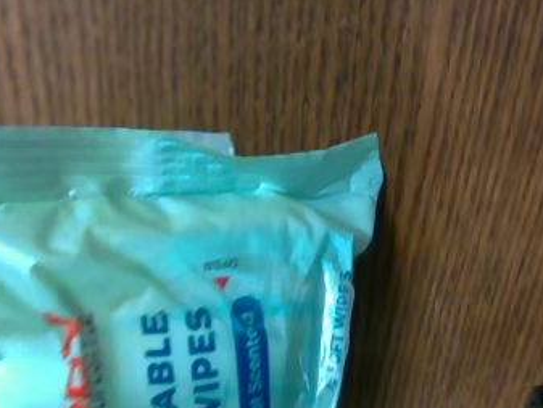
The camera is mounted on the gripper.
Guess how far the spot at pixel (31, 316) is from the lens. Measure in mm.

67 millimeters.

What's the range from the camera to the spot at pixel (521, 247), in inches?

4.1 inches.

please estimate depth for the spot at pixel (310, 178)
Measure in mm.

88 millimeters.

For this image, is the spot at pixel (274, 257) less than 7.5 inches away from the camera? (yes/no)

Yes.

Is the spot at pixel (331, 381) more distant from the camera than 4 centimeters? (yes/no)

Yes.

